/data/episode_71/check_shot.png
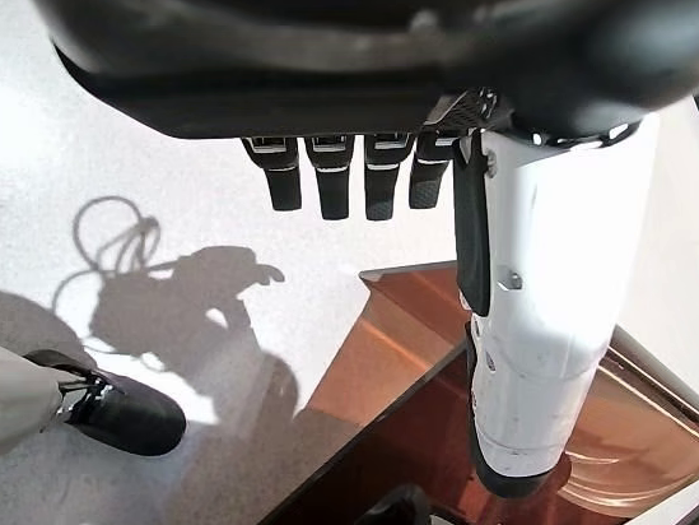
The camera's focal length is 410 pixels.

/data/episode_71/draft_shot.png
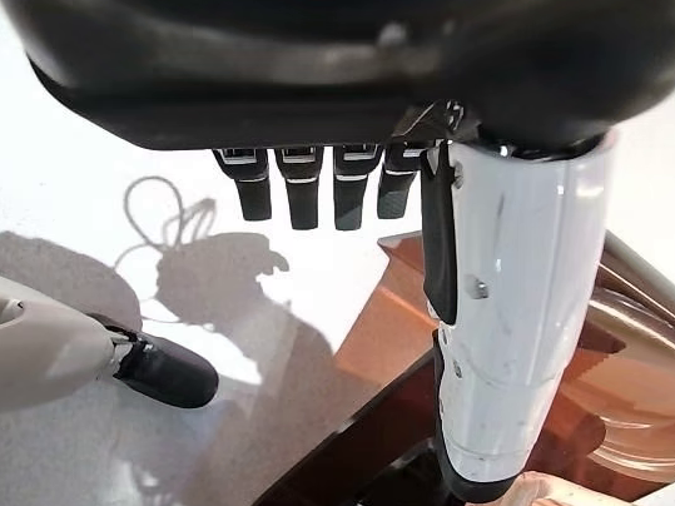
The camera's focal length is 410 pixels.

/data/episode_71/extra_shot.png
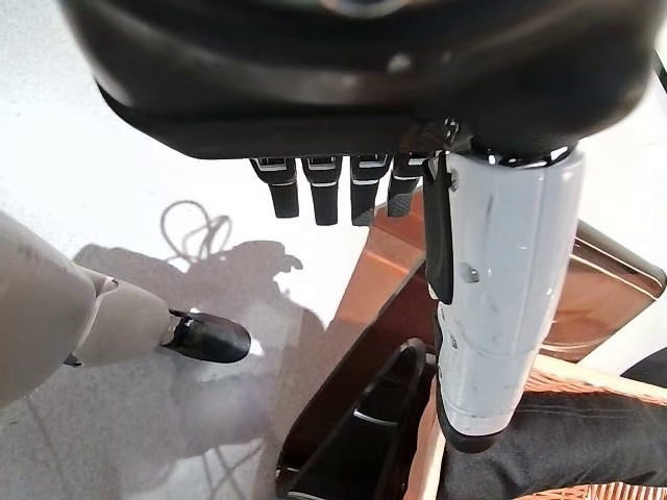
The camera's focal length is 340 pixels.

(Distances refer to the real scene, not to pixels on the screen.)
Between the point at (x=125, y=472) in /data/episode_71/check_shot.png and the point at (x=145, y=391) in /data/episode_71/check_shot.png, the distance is 0.085 m.
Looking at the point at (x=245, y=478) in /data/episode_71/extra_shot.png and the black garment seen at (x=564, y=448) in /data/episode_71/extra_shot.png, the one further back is the point at (x=245, y=478) in /data/episode_71/extra_shot.png.
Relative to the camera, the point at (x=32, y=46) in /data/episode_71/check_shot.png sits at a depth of 0.512 m.
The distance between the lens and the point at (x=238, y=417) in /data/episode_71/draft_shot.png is 0.496 m.
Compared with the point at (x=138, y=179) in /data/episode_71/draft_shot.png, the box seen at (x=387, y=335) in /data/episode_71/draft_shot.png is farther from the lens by 0.080 m.
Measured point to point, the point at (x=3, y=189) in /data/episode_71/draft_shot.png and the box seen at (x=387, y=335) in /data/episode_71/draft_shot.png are 0.518 m apart.
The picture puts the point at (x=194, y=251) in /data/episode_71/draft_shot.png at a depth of 0.518 m.
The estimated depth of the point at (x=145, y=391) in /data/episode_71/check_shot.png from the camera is 0.457 m.
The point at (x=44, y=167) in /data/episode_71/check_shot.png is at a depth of 0.484 m.
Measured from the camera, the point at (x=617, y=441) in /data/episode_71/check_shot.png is 0.474 m away.
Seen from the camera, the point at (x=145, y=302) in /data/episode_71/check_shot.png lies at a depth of 0.496 m.
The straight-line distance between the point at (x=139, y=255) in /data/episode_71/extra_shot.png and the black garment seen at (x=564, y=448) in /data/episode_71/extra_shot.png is 0.551 m.
